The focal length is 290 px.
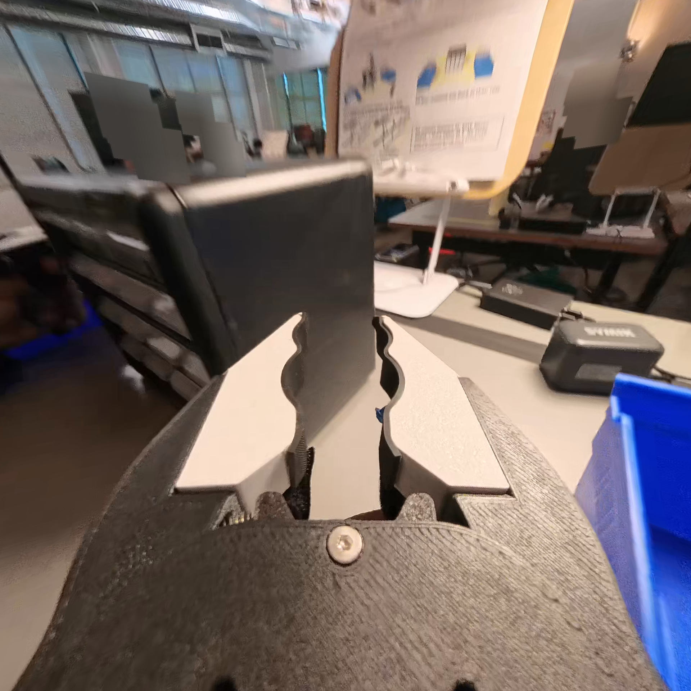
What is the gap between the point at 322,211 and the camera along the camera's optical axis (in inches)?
7.22

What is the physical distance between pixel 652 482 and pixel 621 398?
2.57 inches

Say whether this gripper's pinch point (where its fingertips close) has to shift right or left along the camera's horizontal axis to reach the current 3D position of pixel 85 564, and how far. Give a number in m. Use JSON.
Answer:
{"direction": "left", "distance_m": 0.044}

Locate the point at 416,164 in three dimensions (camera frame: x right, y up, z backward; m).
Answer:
(0.108, 0.275, -0.440)

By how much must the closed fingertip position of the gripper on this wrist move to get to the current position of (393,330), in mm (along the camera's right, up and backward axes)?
(21, -9, 33)

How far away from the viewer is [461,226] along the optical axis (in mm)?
1533

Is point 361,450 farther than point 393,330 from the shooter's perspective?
Yes

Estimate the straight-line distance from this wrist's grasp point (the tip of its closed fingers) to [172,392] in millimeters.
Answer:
248

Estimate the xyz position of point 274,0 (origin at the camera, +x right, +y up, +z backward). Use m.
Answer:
(-1.128, 5.451, -4.576)

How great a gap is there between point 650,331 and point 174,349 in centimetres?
53.9

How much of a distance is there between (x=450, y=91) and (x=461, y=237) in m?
1.375

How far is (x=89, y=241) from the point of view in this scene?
20.3cm

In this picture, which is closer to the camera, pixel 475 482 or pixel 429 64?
pixel 475 482

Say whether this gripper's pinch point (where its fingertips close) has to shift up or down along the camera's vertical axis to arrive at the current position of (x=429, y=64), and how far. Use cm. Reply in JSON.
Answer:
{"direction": "up", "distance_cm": 36.3}

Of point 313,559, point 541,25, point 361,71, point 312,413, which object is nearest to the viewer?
point 313,559

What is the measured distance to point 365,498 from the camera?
224 millimetres

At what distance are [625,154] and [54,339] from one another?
5.942 feet

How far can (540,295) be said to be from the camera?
16.17 inches

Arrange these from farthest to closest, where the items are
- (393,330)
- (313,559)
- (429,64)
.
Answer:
1. (429,64)
2. (393,330)
3. (313,559)

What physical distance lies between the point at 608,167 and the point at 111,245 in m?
1.675

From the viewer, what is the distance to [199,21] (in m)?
4.560

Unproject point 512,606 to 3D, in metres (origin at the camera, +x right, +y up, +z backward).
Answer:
(0.025, -0.040, -0.044)

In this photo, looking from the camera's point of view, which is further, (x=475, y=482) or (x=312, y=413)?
(x=312, y=413)

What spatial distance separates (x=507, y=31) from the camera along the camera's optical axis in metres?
0.332

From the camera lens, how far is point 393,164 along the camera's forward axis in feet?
1.513

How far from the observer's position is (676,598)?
16.6 centimetres

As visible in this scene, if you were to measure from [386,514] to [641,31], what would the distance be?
302.08 inches
